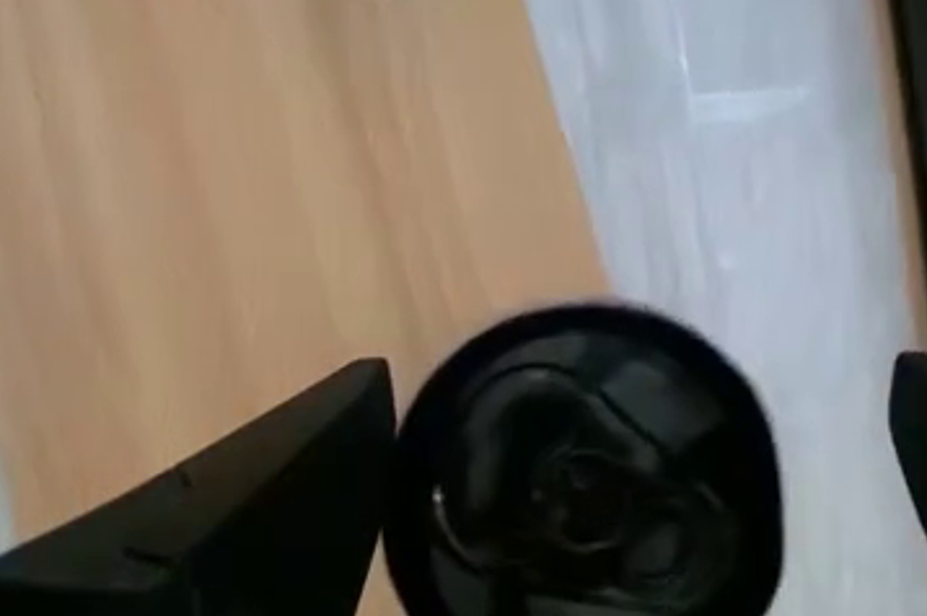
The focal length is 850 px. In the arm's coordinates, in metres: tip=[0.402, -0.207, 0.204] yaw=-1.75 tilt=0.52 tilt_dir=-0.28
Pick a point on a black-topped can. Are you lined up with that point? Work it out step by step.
Black-topped can: pixel (581, 506)
Going straight down, the gripper lands at: (553, 406)
Offset right in the image ≈ -0.008 m, after correcting for the viewing angle (in raw pixels, the point is right of the landing spot)
Offset up in the image ≈ -0.012 m
Image right, in the arm's axes = (cos(yaw), sin(yaw)) = (cos(-1.75), sin(-1.75)) = (-0.178, -0.984)
Image up, in the arm's axes = (-sin(yaw), cos(yaw)) = (0.984, -0.178)
Move = offset right × image right + offset up × image up = -0.008 × (-0.178, -0.984) + (-0.012) × (0.984, -0.178) = (-0.010, 0.010) m
New position = tip + move = (0.402, -0.207) + (-0.010, 0.010) = (0.392, -0.197) m
Distance to move = √((-0.010)² + 0.010²) = 0.014 m
Lined up (within 0.02 m)? 0.014 < 0.02, so yes
